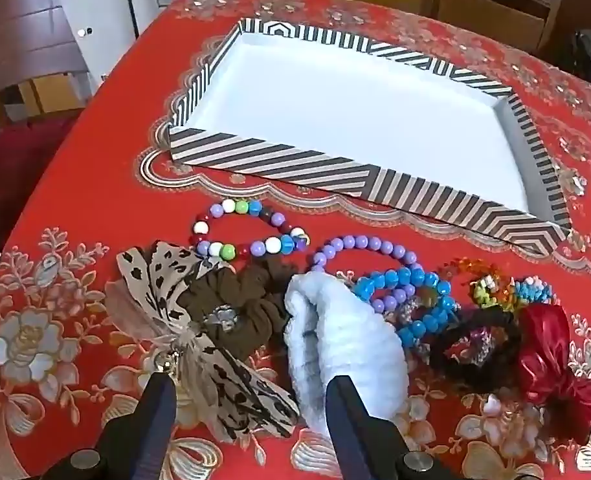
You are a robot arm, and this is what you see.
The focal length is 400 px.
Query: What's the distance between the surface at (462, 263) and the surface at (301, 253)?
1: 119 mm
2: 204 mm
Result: 1
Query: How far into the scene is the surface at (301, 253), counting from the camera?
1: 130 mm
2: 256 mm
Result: 2
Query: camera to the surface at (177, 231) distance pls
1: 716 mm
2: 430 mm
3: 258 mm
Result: 3
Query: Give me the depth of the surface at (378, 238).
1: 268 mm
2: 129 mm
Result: 1
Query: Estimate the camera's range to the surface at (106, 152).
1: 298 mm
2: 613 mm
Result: 1
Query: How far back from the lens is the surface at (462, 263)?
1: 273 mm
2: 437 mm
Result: 1
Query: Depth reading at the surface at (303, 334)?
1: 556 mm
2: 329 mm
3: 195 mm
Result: 3
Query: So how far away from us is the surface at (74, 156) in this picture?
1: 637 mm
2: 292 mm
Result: 2
